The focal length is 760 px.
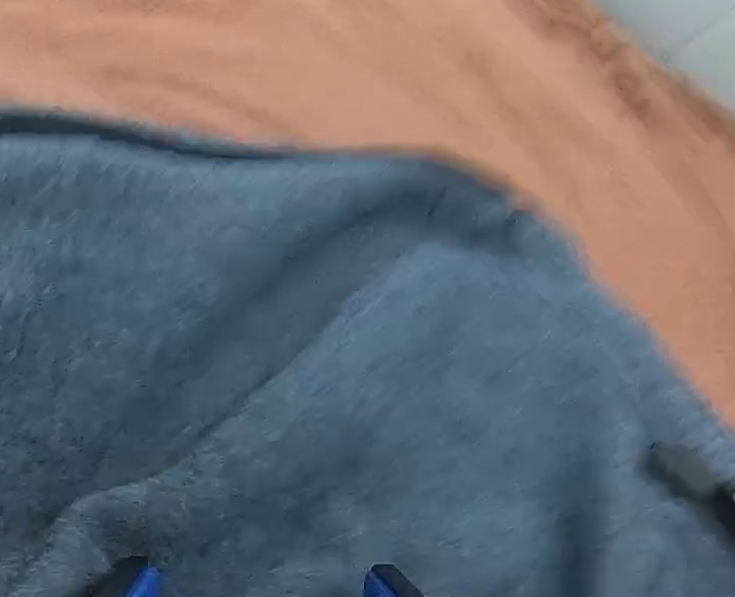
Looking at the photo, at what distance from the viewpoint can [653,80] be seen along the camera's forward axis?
723mm

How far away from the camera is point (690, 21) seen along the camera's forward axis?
962 mm

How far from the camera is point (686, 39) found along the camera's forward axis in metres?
0.96

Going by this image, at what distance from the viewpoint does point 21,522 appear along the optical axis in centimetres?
12.9
